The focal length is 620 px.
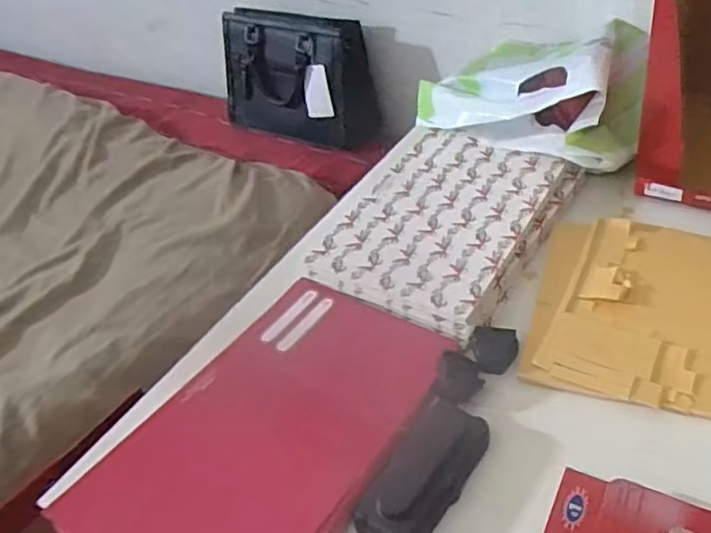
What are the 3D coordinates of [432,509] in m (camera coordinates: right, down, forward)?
(0.053, 0.160, 0.416)

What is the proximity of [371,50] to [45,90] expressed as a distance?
0.661 m

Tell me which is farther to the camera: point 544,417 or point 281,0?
point 281,0

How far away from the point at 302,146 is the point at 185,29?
0.417 m

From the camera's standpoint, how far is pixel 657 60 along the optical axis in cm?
50.1

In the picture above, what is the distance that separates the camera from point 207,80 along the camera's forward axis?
1.352 meters

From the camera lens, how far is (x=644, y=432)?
0.422m

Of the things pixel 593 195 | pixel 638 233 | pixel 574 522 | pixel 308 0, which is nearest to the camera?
pixel 574 522

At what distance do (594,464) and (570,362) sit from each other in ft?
0.279

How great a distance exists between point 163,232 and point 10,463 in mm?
336

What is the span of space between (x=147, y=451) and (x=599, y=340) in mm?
363

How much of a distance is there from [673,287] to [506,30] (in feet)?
1.719

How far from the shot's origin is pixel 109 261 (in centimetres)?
87.7

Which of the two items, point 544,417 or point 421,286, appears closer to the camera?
point 544,417

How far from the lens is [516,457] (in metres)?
0.439

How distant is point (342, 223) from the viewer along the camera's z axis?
2.042ft

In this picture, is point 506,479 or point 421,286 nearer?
point 506,479

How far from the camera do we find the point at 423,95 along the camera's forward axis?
2.317 ft

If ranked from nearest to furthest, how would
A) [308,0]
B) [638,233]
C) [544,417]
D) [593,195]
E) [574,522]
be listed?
1. [574,522]
2. [544,417]
3. [638,233]
4. [593,195]
5. [308,0]

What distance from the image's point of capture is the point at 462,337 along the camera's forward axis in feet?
1.669

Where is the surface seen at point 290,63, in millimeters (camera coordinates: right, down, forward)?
(-100, -329, 1006)

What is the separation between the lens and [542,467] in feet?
1.410

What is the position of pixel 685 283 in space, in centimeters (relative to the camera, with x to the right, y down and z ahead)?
(28.7, 1.5, 50.2)
